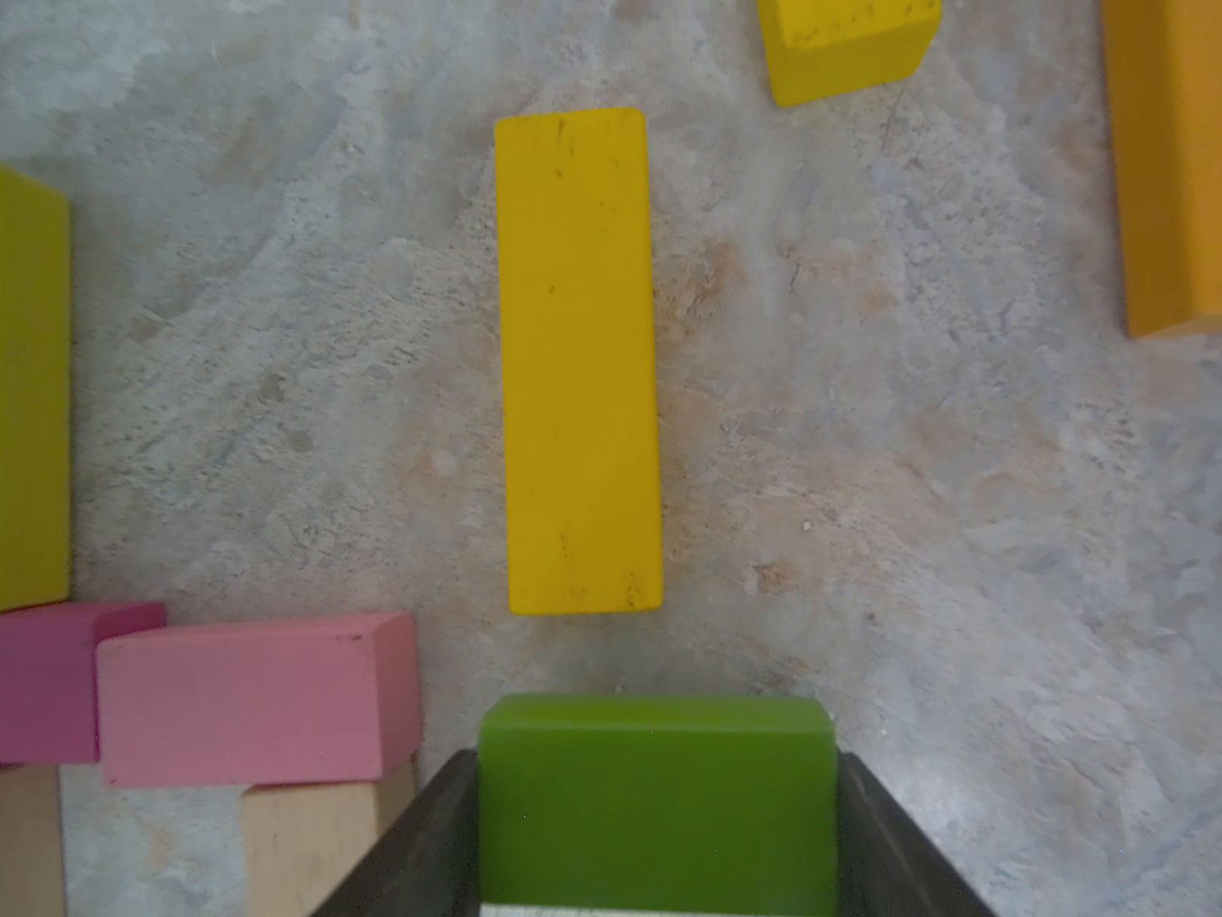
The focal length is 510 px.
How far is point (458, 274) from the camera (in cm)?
10.6
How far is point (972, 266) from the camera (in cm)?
9.9
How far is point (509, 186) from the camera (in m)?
0.096
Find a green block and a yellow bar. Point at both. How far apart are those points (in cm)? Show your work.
Green block: pixel (657, 801), depth ~ 8.2 cm
Yellow bar: pixel (580, 357), depth ~ 9.6 cm
Offset across the image ~ 7.1 cm
Depth offset = 9.6 - 8.2 = 1.4 cm
Straight-line distance = sqrt(offset across the image**2 + depth offset**2) = sqrt(7.1**2 + 1.4**2) = 7.2 cm
